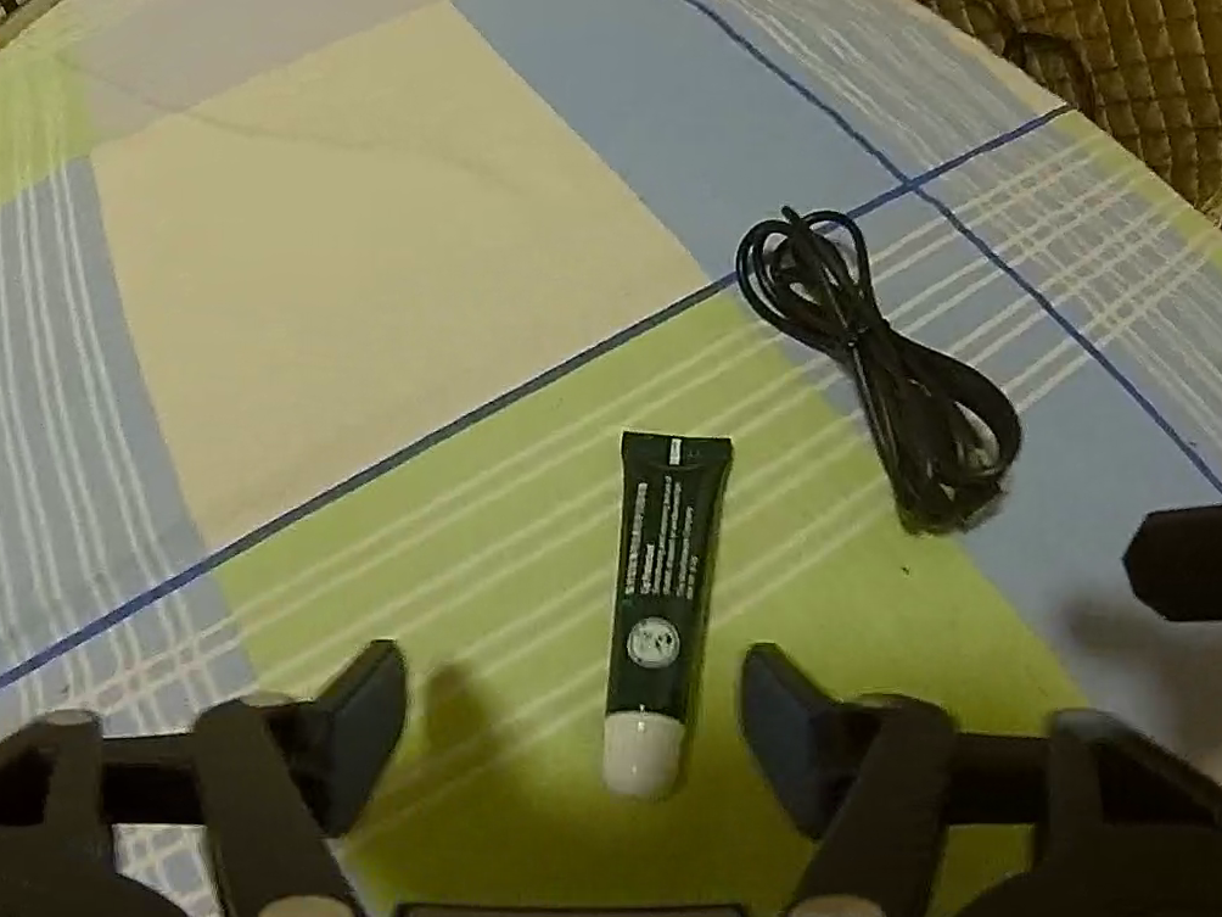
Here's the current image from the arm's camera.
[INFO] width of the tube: 2 cm.
